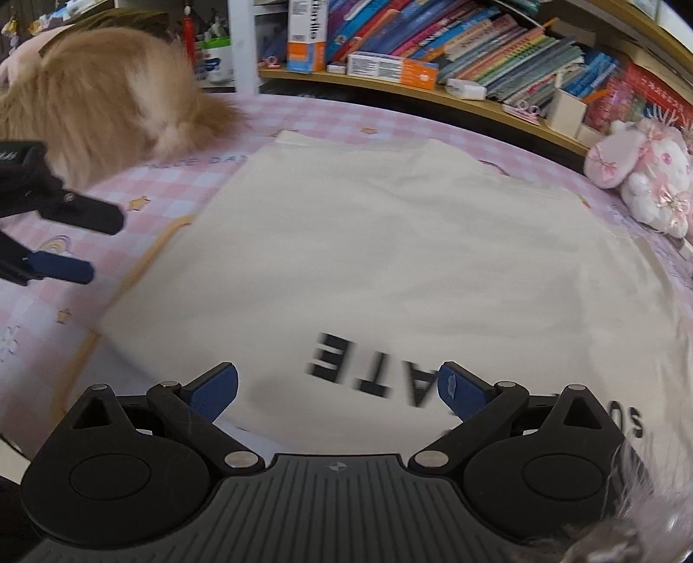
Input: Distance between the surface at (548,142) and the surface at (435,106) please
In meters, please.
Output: About 0.204 metres apart.
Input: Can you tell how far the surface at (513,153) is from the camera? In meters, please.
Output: 0.397 metres.
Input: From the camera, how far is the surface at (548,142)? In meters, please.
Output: It's about 0.417 metres away.
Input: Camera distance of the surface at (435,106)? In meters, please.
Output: About 0.454 metres from the camera.
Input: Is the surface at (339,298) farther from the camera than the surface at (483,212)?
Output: No.
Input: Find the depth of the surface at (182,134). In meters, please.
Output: About 0.324 metres.
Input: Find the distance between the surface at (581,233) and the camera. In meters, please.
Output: It's 0.294 metres away.
